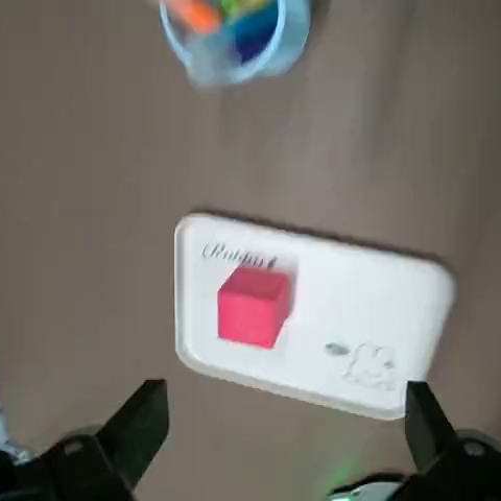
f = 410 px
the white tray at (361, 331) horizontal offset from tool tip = Right: 61 millimetres.
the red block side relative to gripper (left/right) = Left.
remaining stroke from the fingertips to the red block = 255 millimetres.
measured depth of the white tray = 466 millimetres.
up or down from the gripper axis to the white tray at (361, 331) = Down.
